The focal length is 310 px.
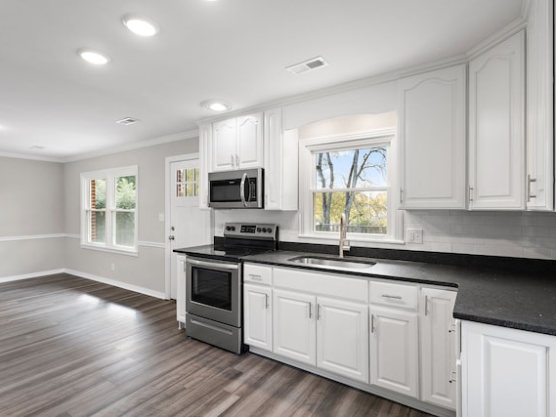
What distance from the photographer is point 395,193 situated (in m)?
2.75

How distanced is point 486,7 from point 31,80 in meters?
3.28

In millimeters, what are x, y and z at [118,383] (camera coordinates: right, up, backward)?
(-1235, -1359, -2433)

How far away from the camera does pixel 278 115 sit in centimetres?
302

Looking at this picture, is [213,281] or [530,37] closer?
[530,37]

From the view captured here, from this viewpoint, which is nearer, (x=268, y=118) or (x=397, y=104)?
(x=397, y=104)

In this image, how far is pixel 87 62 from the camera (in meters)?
2.27

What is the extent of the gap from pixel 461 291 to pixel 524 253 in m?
0.92

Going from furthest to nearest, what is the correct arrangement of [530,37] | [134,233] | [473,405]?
[134,233]
[530,37]
[473,405]

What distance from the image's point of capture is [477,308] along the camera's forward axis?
4.32ft

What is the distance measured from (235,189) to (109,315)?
239cm

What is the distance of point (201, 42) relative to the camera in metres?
1.99

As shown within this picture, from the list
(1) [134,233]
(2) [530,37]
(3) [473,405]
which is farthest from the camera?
(1) [134,233]

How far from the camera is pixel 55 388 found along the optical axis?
7.85ft

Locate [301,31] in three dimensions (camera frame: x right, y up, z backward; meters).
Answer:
(0.14, 1.08, -1.87)

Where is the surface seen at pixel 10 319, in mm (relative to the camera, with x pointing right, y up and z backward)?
(-3276, -1364, -3874)

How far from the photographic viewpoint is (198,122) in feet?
12.1

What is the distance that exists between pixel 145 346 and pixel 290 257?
5.62 ft

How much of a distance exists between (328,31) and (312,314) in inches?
78.3

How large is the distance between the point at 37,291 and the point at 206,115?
425cm

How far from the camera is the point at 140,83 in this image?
2651 millimetres

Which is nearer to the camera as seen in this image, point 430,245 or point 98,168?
point 430,245

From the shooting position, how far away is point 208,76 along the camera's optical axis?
251 cm
